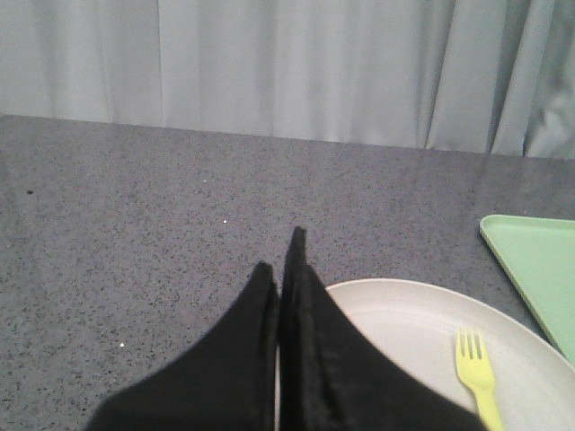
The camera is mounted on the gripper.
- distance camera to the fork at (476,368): 33.0cm
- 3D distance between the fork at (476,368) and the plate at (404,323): 6.1cm
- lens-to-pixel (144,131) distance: 71.9cm
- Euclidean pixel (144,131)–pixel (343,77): 33.2cm
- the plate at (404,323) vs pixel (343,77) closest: the plate at (404,323)
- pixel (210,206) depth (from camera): 52.2cm
